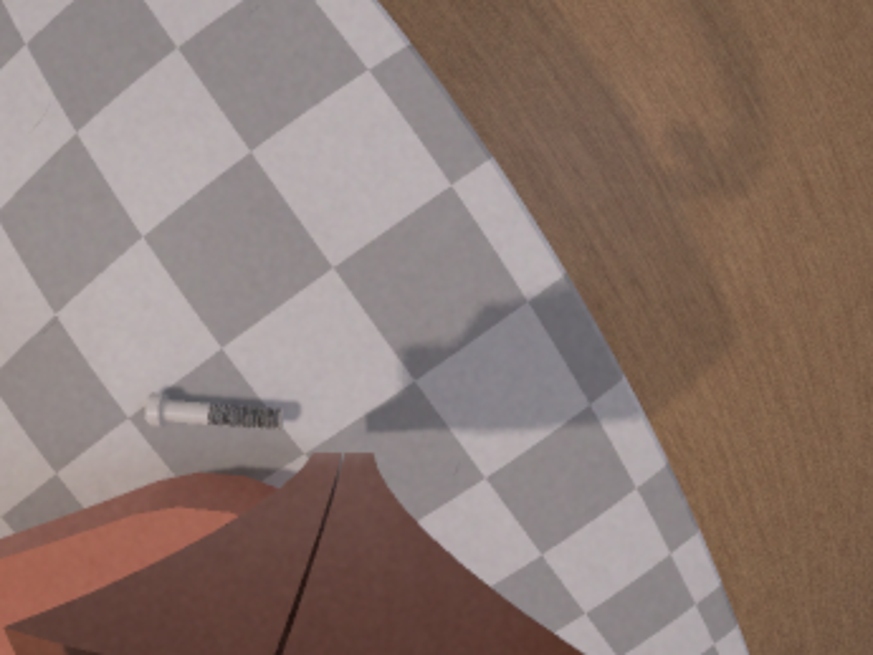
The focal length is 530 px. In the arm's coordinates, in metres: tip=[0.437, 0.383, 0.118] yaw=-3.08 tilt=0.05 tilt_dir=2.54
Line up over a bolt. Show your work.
Bolt: pixel (208, 413)
Going straight down, the gripper lands at: (345, 432)
Gap right in the image ~ -0.037 m
Gap up in the image ~ 0.008 m
Image right, in the arm's axes = (cos(yaw), sin(yaw)) = (cos(-3.08), sin(-3.08)) = (-0.998, -0.062)
Image up, in the arm's axes = (-sin(yaw), cos(yaw)) = (0.062, -0.998)
Move = gap right * image right + gap up * image up = -0.037 * (-0.998, -0.062) + 0.008 * (0.062, -0.998) = (0.037, -0.006) m
New position = tip + move = (0.437, 0.383) + (0.037, -0.006) = (0.474, 0.377) m
Distance to move = sqrt(0.037**2 + (-0.006)**2) = 0.037 m
Lined up to begin with (within 0.02 m)? 0.037 >= 0.02, so no
